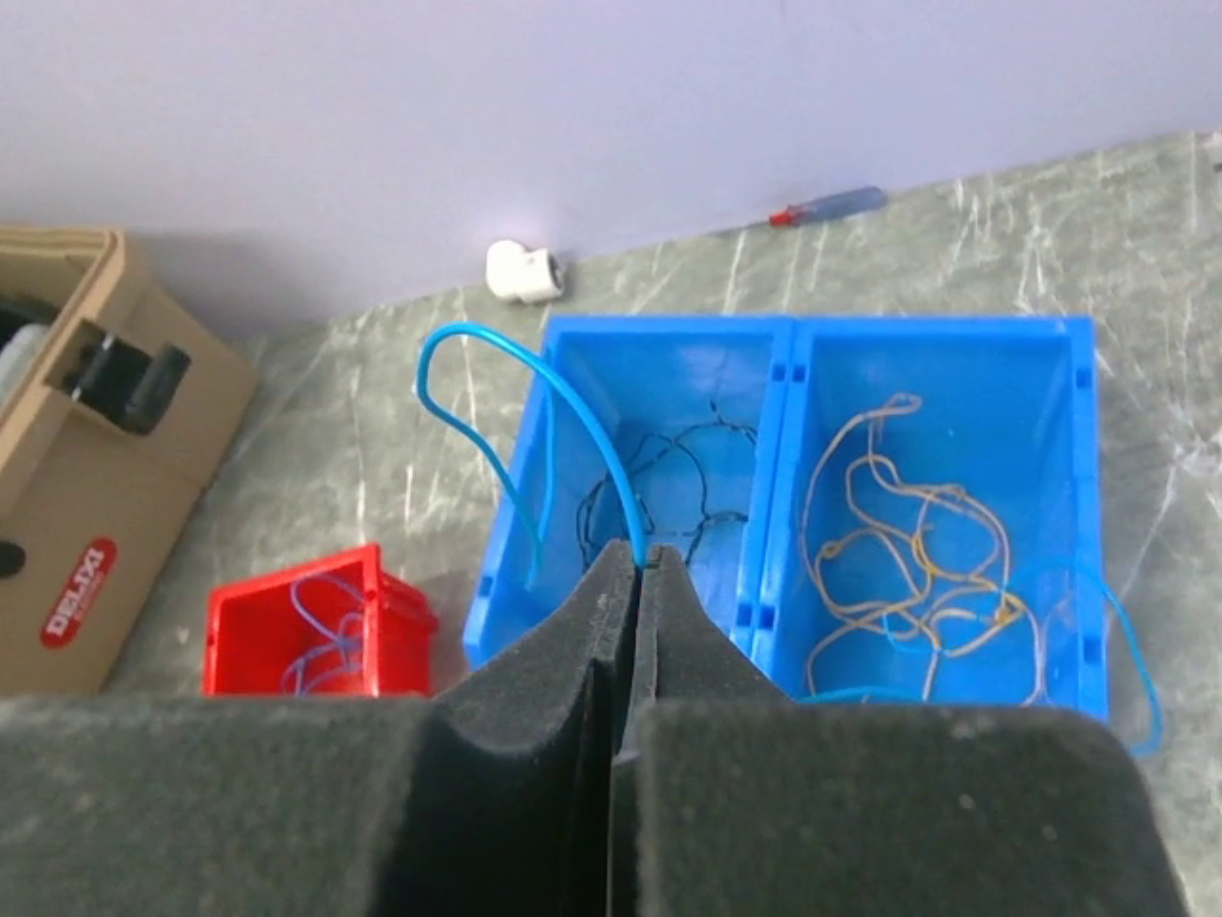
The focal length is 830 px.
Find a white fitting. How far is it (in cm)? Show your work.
Pixel: (520, 272)
Edge pixels: (485, 268), (561, 276)
Size in pixels = sqrt((561 - 485)^2 + (276 - 268)^2) = 76 px
Physical size ≈ 6.2 cm
Distance from the camera = focal length * physical size / size in pixels = 830 * 6.2 / 76 = 67.7 cm
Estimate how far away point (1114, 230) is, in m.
0.564
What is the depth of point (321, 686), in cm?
55.2
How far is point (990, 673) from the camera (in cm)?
45.7
